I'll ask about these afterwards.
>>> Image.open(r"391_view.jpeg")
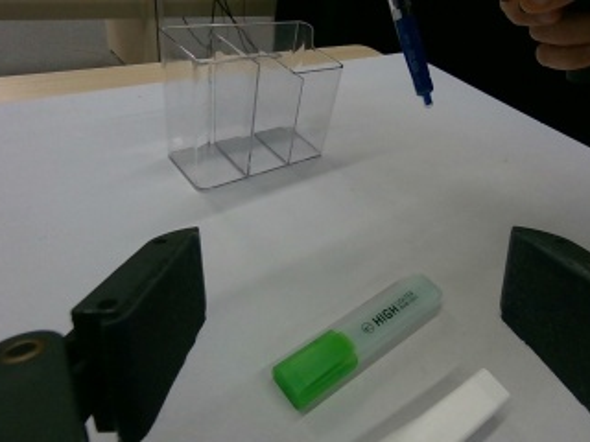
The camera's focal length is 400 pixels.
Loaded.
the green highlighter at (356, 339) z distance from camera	21.9 cm.
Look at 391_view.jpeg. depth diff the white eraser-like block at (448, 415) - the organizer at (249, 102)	-9.9 cm.
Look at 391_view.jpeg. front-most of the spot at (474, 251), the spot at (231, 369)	The spot at (231, 369).
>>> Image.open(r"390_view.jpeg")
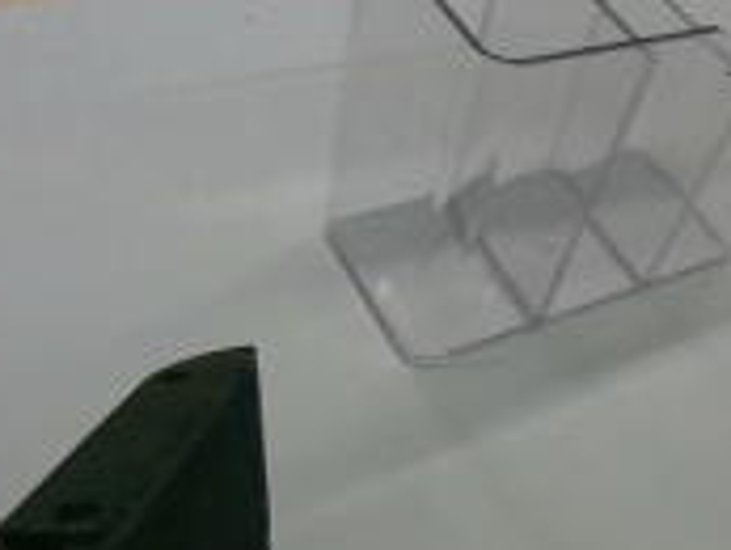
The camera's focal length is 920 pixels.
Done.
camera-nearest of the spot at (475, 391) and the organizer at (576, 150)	The organizer at (576, 150).
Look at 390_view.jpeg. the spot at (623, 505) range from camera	23.2 cm.
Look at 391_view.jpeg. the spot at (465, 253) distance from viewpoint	30.5 cm.
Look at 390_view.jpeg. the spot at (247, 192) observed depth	29.3 cm.
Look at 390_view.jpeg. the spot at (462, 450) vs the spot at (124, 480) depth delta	16.4 cm.
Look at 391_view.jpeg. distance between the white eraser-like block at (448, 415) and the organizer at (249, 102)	22.7 cm.
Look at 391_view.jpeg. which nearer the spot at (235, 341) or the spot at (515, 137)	The spot at (235, 341).
